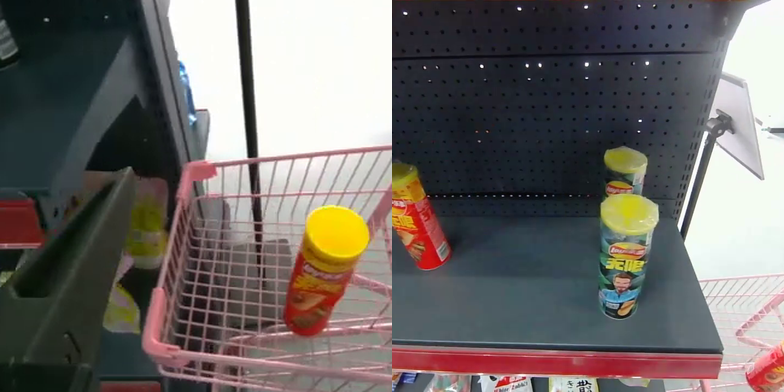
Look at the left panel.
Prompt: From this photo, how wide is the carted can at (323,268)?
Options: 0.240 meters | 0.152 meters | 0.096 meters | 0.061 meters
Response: 0.061 meters

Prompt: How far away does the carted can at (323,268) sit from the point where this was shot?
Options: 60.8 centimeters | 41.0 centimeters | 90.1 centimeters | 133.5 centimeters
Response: 41.0 centimeters

